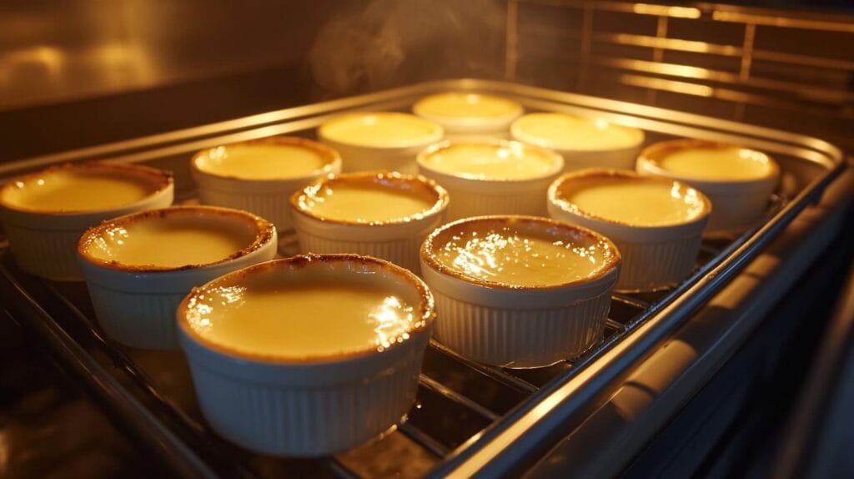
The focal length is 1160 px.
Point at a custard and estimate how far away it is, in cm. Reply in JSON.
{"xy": [303, 311], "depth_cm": 43.7}
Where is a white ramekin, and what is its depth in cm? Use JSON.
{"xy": [308, 382], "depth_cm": 38.8}
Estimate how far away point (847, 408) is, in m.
0.48
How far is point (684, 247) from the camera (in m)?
0.53
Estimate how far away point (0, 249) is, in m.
0.55
